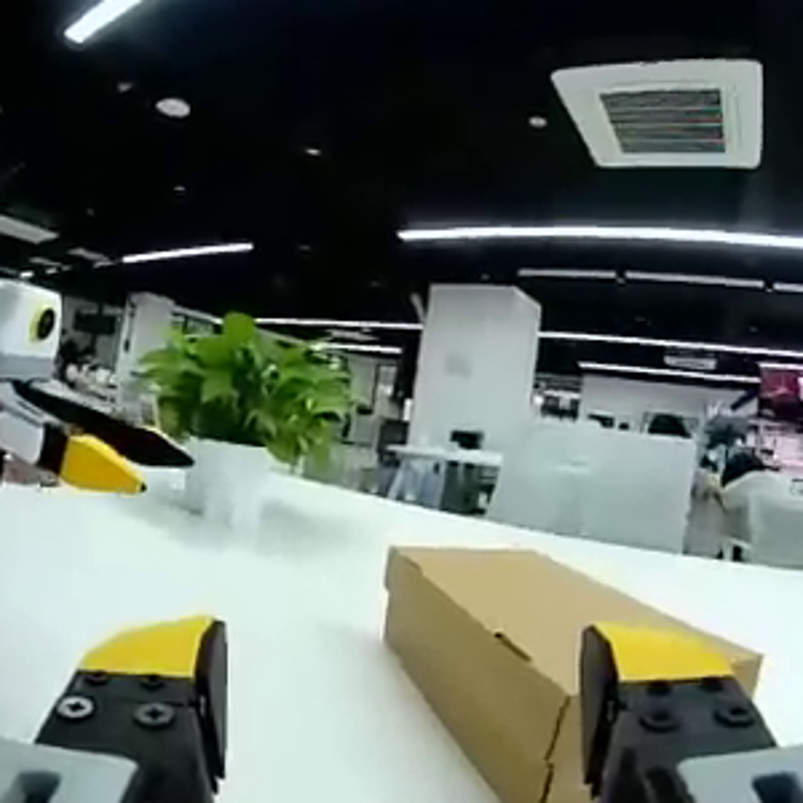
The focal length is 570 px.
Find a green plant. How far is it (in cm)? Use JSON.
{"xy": [236, 384], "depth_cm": 83.8}
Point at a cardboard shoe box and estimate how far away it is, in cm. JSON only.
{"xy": [485, 625], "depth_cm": 31.0}
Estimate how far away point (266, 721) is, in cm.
31.4
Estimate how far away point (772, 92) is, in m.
1.93
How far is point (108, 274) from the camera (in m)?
4.85
